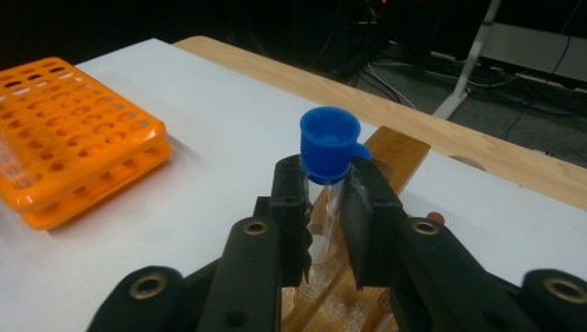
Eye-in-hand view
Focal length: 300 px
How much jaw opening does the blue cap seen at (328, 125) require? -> Maybe 1.5 cm.
